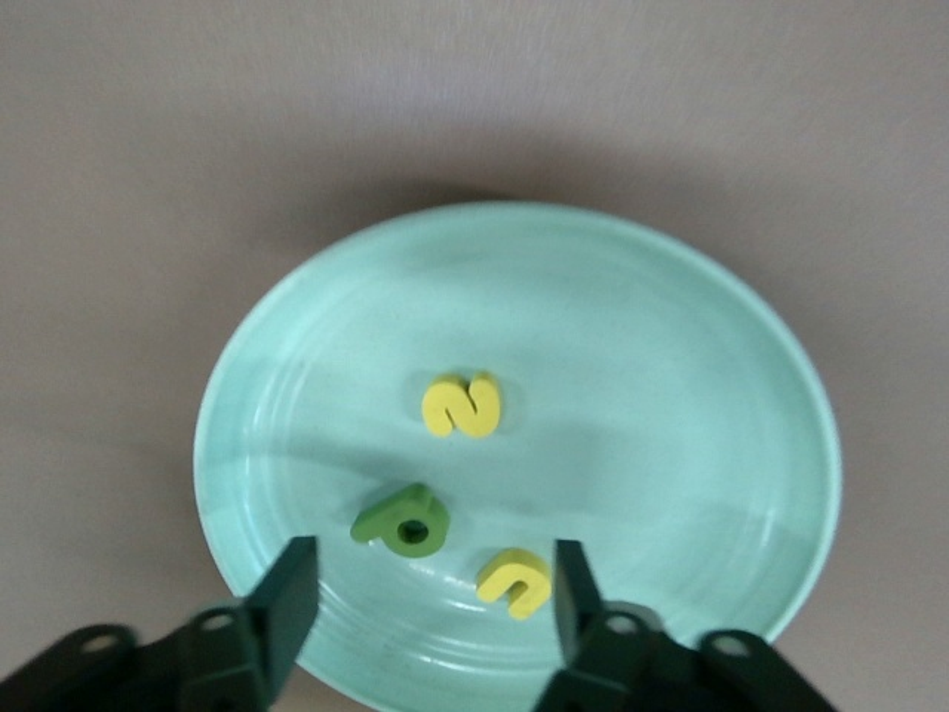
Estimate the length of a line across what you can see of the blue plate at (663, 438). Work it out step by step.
Real size ≈ 19.0 cm
Opposite edges: (206, 537), (809, 363)
Apparent size = sqrt((809 - 206)^2 + (537 - 363)^2) = 628 px
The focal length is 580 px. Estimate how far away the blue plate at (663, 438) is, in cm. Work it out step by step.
Depth = focal length * real size / apparent size = 580 * 19.0 / 628 = 17.5 cm
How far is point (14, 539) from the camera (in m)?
0.23
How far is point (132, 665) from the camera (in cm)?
10.4
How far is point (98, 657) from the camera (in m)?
0.10
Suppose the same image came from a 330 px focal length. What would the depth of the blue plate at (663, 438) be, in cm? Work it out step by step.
Depth = focal length * real size / apparent size = 330 * 19.0 / 628 = 10.0 cm
